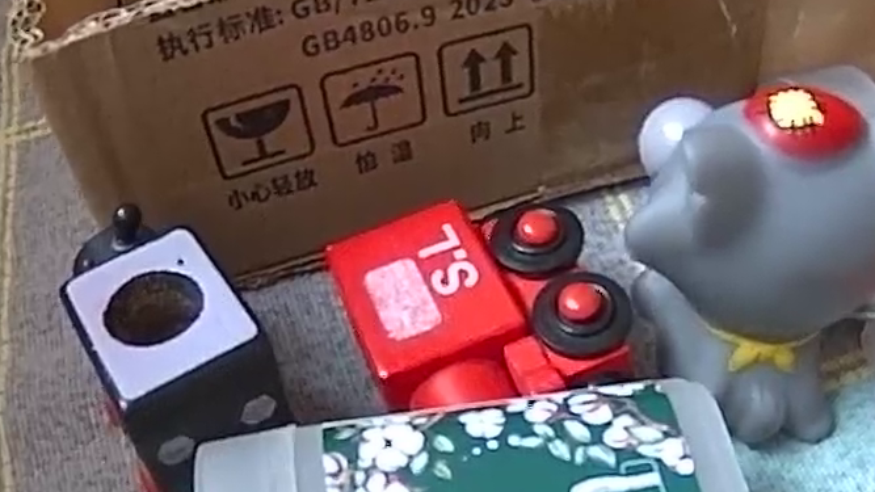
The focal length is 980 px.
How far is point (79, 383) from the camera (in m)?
0.211
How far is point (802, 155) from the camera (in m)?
0.146
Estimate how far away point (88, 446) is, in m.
0.203
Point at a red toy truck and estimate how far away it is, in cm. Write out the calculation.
Pixel: (458, 311)
Opposite edges: (350, 324), (604, 277)
Apparent size = √((604 − 350)² + (324 − 277)²) = 258 px
Physical size ≈ 4.9 cm
Depth = focal length × physical size ÷ apparent size = 980 × 4.9 ÷ 258 = 18.6 cm
